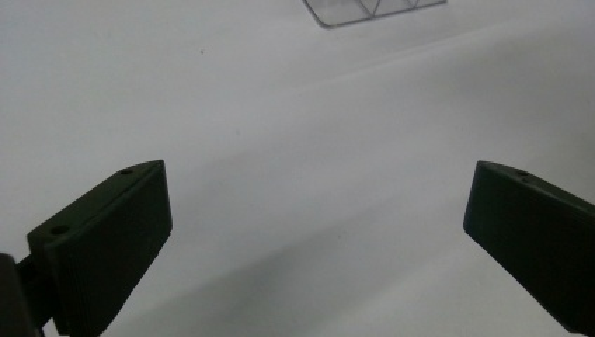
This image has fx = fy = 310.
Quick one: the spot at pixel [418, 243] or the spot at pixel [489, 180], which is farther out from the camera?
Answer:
That's the spot at pixel [418, 243].
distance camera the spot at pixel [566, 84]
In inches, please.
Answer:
It's roughly 9.4 inches from the lens.
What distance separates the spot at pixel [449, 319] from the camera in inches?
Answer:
5.8 inches.
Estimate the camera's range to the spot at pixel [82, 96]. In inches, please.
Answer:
The camera is 6.7 inches from the spot at pixel [82, 96].
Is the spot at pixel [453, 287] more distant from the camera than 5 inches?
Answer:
yes
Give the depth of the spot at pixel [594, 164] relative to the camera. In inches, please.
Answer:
The depth is 8.1 inches.
